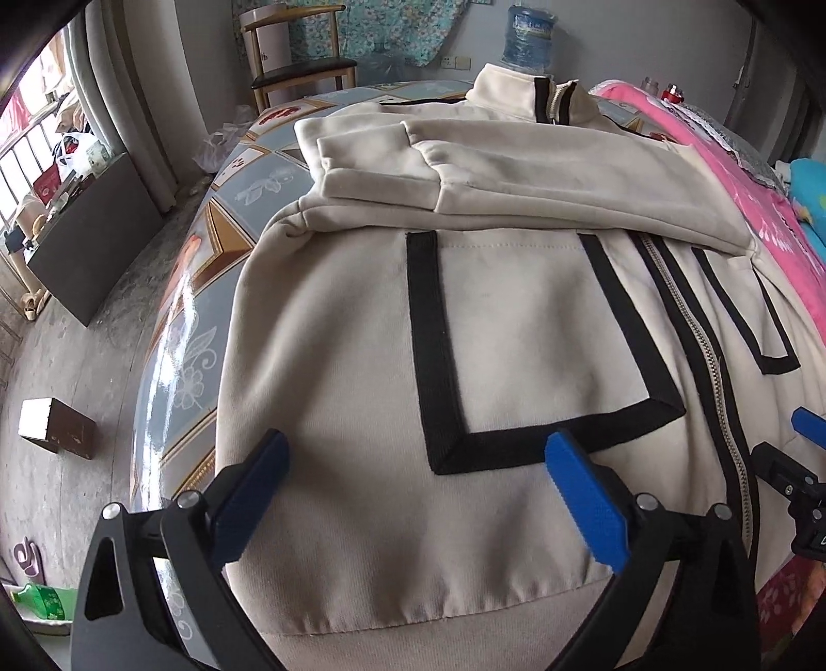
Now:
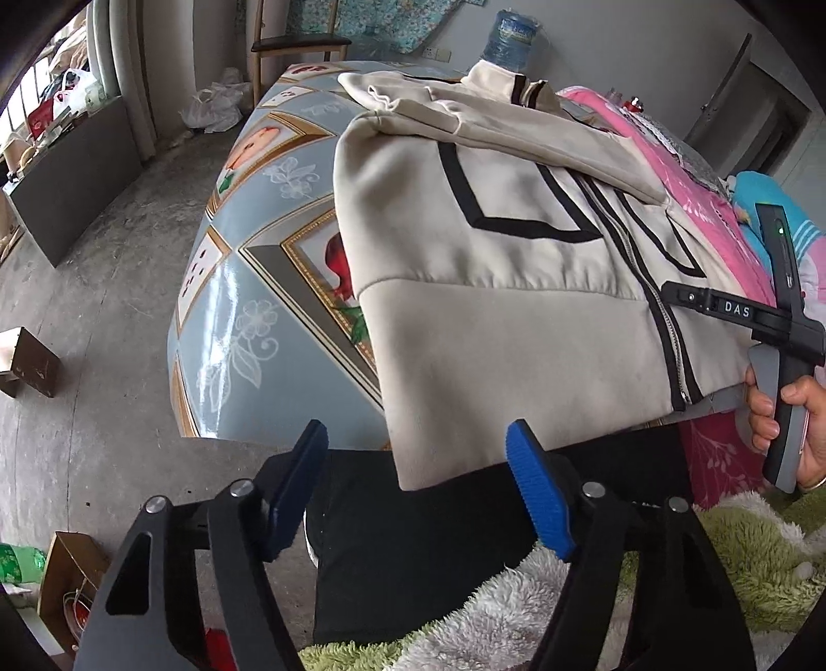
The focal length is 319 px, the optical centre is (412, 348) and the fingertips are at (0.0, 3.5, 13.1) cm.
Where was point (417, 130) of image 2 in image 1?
[371, 219]
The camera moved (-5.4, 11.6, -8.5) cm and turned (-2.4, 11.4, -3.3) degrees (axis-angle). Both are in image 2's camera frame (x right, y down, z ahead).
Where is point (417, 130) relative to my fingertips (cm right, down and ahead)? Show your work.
Same point in image 1: (371, 219)
Lens distortion: large, but it has little effect on this depth
Corrected for the turn = (371, 219) rotated by (2.4, -11.4, 3.3) degrees = (311, 193)
Shift in x = 311 − 417 = -106 px
Pixels from centre = 311 − 412 = -101 px
Depth = (focal length × move right − pixels from centre × move ahead) / shift = (319 × (-5.4) − (-101) × (-8.5)) / (-106) = (-1722.6 − 858.5) / (-106) = -2581.1 / (-106) = 24.3 cm
Right of the camera ≈ 0.5 cm
Down from the camera ≈ -19.9 cm
From the fingertips = (right, down, depth) − fingertips = (0.5, -19.9, 24.3) − (0.0, 3.5, 13.1) = (0.5, -23.4, 11.2) cm
Would closing now pinch that exact spot? no
